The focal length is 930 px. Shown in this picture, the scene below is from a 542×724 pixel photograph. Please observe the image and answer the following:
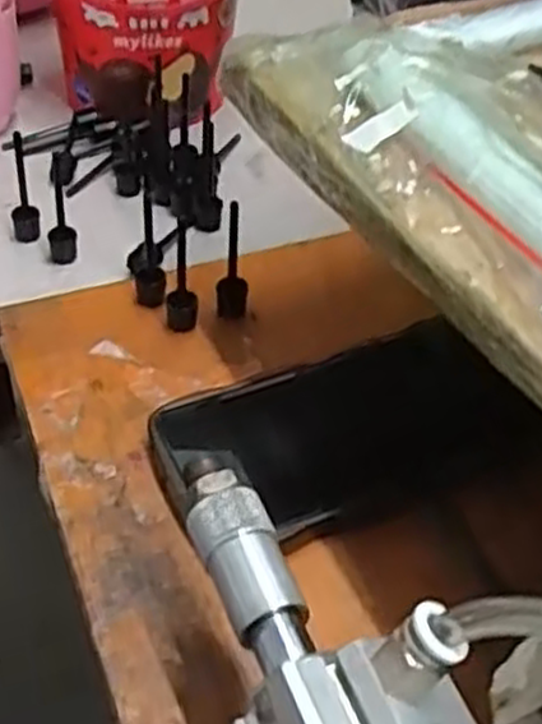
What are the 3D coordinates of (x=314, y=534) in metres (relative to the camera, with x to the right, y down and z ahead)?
(0.016, 0.064, 0.359)

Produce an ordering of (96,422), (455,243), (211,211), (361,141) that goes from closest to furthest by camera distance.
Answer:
(455,243), (361,141), (96,422), (211,211)

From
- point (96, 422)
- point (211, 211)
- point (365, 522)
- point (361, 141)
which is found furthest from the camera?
point (211, 211)

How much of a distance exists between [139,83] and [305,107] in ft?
0.766

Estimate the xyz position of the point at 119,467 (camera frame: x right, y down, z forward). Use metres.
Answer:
(-0.062, 0.043, 0.383)

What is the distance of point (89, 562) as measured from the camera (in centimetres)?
35.0

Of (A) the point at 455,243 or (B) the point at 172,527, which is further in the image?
(B) the point at 172,527

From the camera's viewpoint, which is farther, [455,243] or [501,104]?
[501,104]

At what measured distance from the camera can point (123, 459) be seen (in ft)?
1.267

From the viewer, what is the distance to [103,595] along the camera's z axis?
34.0 centimetres

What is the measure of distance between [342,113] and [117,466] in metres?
0.168

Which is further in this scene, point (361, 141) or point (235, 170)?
point (235, 170)

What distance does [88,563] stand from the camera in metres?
0.350

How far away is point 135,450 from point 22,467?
36.61 inches

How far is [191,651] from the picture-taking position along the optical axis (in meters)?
0.329

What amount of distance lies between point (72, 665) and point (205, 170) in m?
0.739

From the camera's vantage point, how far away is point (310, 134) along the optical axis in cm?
33.0

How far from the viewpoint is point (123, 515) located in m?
0.369

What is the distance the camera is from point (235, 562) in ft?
0.892

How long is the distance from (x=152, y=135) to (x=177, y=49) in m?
0.054

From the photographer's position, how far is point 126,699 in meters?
0.317

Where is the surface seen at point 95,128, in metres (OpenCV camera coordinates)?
(-0.109, -0.144, 0.561)

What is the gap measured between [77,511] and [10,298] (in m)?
0.138
